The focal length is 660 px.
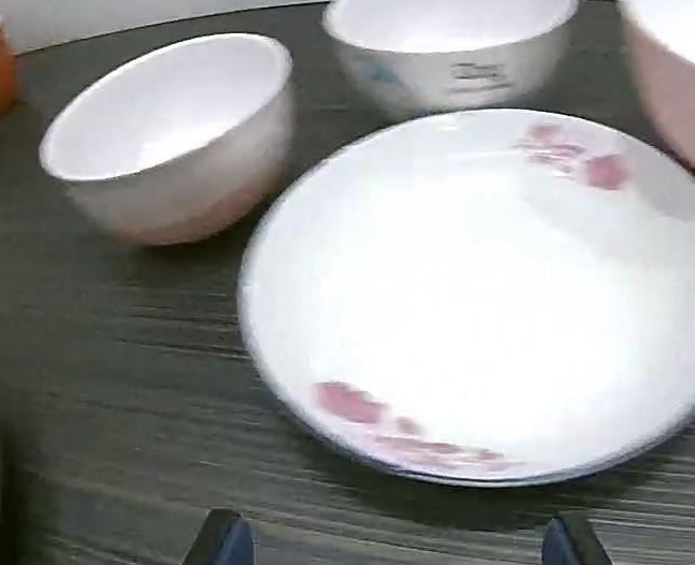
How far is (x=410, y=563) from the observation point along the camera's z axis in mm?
181

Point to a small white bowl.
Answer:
[173,142]

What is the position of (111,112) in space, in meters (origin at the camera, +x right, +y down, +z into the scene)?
(-0.121, -0.088, 0.313)

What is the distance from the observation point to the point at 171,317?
0.889 feet

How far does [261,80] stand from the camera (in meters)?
0.304

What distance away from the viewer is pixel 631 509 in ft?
0.581

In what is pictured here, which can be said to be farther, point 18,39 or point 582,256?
point 18,39

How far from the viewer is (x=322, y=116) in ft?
1.157

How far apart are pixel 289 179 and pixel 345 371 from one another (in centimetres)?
12.8

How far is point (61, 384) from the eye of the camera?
10.16 inches

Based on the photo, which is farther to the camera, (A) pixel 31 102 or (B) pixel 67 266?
(A) pixel 31 102

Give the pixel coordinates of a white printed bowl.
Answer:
[452,46]

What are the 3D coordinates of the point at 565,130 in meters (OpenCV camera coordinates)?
(0.091, -0.066, 0.264)

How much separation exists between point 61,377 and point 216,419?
8.2 centimetres

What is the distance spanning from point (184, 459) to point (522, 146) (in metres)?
0.186

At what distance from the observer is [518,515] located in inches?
7.25

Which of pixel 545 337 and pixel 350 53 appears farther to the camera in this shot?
pixel 350 53

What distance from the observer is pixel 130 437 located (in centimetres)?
23.3

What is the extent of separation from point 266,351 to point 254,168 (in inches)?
3.65
